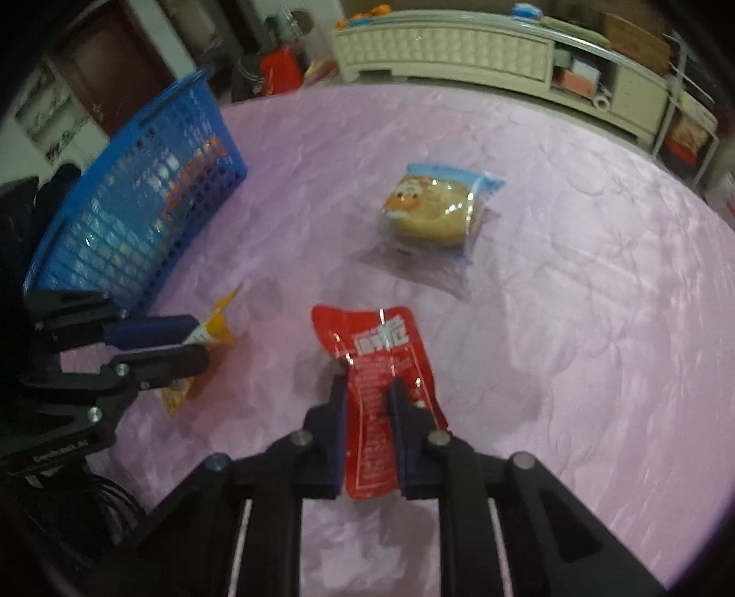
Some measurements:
What's the front-to-back distance from the crinkled red foil sachet near column 377, row 349 to the point at column 333, row 111, relative to the camera, in centimetres? Leave out the unit.
13.3
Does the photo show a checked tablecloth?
No.
